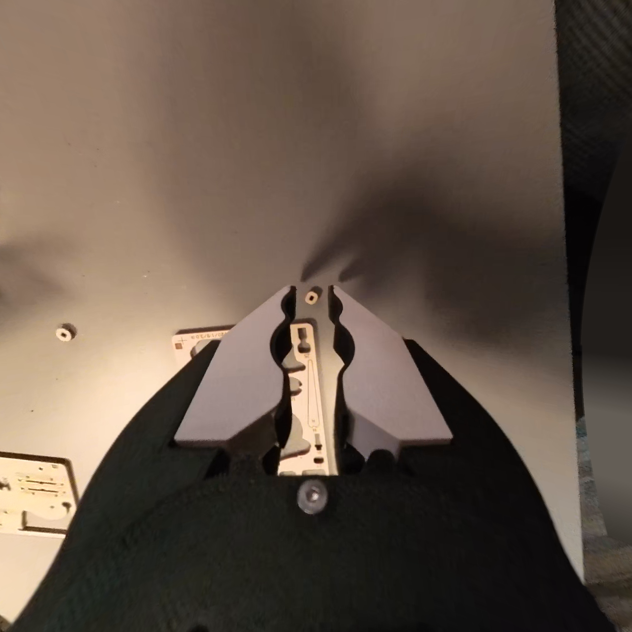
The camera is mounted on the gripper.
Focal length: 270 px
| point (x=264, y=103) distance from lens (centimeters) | 12.9 |
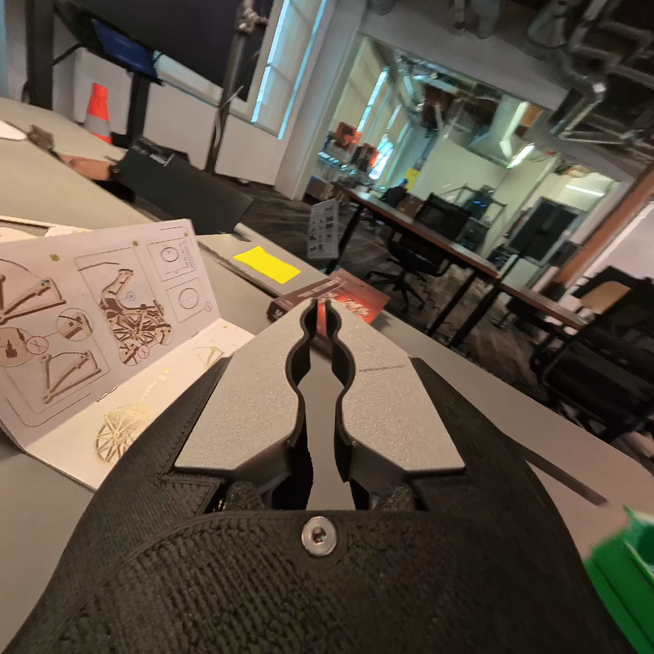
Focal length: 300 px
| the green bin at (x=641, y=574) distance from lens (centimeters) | 10.4 |
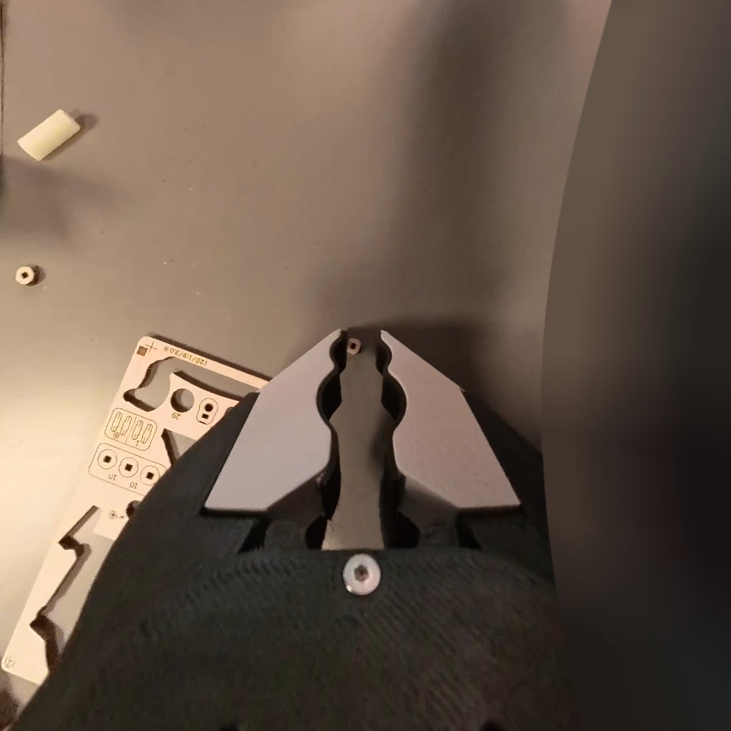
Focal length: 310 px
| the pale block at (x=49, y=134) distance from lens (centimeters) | 15.4 |
